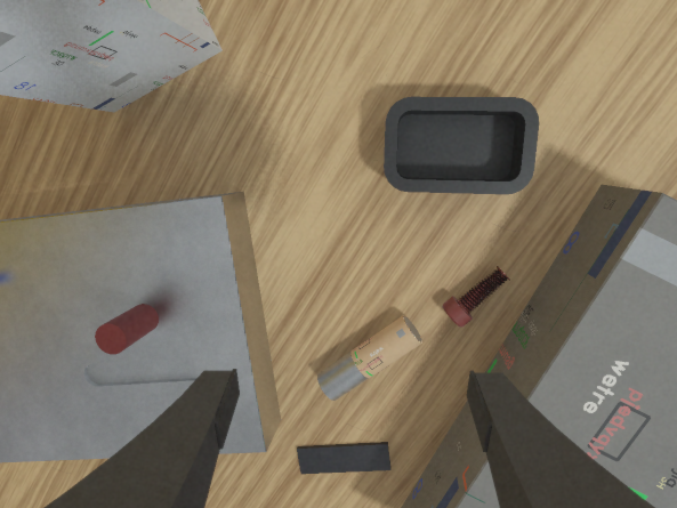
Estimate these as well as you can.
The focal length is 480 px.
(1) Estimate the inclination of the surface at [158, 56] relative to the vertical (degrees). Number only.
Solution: 0
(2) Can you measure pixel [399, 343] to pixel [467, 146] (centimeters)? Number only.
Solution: 12.3
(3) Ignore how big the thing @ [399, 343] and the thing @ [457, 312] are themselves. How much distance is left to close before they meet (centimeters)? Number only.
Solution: 2.3
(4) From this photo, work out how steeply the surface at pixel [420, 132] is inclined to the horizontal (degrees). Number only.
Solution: 0
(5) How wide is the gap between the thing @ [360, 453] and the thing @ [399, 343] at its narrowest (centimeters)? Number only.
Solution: 4.1
